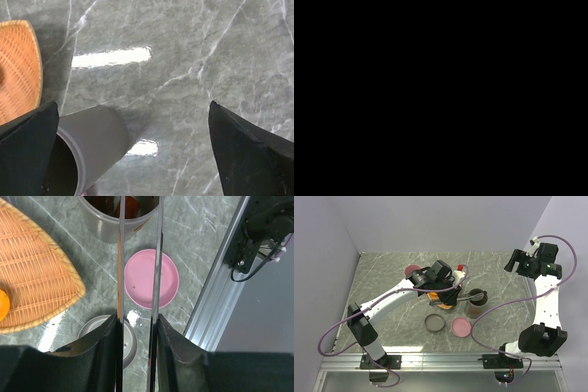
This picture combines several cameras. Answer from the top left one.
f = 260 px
Query: Would the gripper have to move left or right to meet the wicker plate at pixel 15,61?
Result: left
Query: Please tell me the depth of the wicker plate at pixel 15,61 as seen from the camera.
Result: roughly 486 mm
